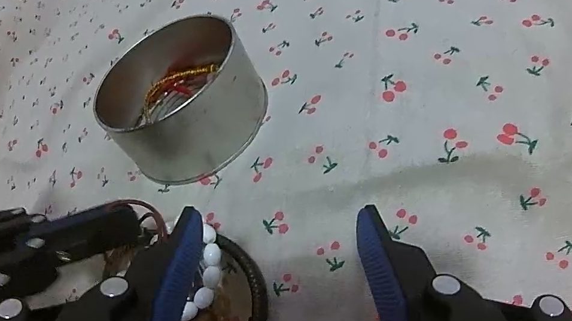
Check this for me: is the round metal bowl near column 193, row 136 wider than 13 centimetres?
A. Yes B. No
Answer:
B. No
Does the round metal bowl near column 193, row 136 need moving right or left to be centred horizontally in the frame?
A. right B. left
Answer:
A. right
